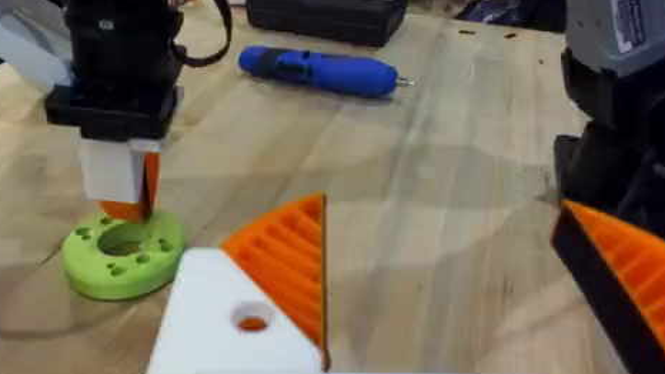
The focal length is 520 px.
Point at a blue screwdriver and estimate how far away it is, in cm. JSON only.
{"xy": [341, 74], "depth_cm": 63.0}
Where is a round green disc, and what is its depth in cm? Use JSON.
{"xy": [123, 254], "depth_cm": 40.0}
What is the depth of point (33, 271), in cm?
38.5
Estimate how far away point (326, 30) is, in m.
0.802
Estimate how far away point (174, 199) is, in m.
0.465
